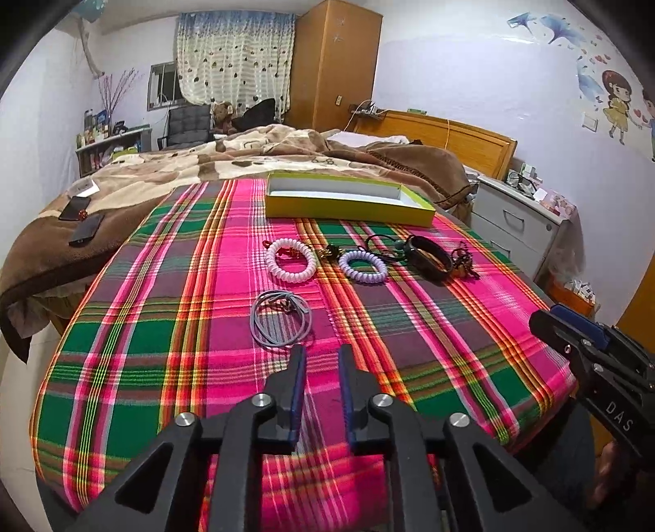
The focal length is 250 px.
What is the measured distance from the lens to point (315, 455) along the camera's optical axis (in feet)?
0.374

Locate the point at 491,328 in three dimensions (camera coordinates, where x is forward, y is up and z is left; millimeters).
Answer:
(211, -43, -169)

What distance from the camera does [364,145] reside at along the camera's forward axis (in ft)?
4.808

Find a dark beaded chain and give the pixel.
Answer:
(465, 261)

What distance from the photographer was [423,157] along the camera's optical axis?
95.6 centimetres

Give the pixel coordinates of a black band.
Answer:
[430,257]

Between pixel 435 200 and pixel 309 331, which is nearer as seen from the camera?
pixel 309 331

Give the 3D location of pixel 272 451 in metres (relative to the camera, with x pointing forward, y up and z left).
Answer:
(0.065, -0.051, 0.016)

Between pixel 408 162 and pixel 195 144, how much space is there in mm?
1859

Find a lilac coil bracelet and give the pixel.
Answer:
[362,266]

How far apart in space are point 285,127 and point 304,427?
1.687 meters

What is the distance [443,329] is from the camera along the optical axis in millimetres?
205

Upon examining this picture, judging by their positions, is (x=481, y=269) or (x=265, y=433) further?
(x=481, y=269)

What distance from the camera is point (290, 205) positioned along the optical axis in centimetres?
34.6

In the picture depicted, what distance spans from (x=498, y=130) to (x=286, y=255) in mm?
1540

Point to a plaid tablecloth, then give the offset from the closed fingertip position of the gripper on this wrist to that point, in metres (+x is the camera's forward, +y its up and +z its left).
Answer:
(164, 327), offset (0.037, 0.002, 0.126)

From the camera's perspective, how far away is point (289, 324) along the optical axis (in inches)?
7.60

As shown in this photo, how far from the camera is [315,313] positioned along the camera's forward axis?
207 millimetres

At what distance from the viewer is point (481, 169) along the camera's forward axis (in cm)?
110.3

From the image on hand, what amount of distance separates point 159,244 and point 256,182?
302 millimetres

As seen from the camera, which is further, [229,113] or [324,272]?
[229,113]

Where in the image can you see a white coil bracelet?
(291, 265)

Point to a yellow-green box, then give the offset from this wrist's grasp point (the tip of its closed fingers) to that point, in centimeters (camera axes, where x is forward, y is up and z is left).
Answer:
[348, 200], offset (22.6, 16.2, -3.6)
